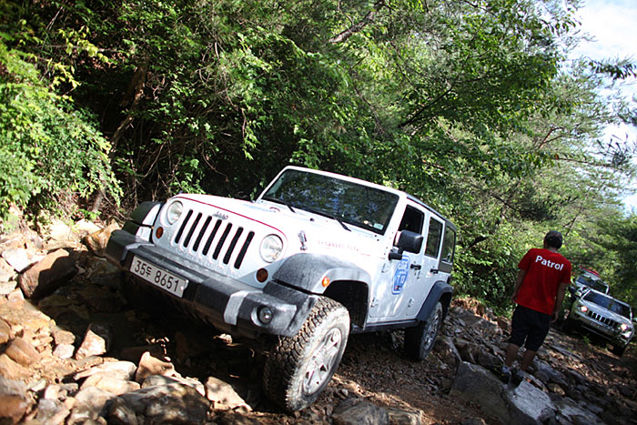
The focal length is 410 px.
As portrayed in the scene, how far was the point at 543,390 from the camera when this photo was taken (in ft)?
17.7

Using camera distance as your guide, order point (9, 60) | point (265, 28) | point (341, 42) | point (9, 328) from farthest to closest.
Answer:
point (341, 42)
point (265, 28)
point (9, 60)
point (9, 328)

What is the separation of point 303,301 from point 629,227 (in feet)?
75.9

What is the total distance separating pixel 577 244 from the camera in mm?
17953

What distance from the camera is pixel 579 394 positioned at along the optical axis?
5.99 meters

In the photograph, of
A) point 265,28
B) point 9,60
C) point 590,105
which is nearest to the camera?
point 9,60

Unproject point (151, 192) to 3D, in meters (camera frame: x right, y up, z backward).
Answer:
(-2.80, 0.34, -6.81)

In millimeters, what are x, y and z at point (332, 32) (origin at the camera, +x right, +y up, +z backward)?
(246, 3138, -7074)

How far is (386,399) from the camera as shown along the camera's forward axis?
3676mm

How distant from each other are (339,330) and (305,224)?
0.84 m

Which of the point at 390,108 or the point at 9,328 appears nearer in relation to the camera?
the point at 9,328

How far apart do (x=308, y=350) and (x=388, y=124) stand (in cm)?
580

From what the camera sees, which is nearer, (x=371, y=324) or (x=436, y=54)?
(x=371, y=324)

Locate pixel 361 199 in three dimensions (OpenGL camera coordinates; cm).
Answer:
(43, 13, -407)

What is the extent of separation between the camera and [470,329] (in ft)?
24.8

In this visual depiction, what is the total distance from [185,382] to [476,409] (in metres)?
2.93

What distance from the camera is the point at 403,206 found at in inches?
158

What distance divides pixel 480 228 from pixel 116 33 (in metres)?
9.26

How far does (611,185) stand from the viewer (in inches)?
714

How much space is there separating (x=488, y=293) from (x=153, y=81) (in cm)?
994

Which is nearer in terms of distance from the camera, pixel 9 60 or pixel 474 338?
pixel 9 60

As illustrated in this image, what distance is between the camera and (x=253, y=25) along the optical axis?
5852mm

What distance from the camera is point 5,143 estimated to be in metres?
4.04
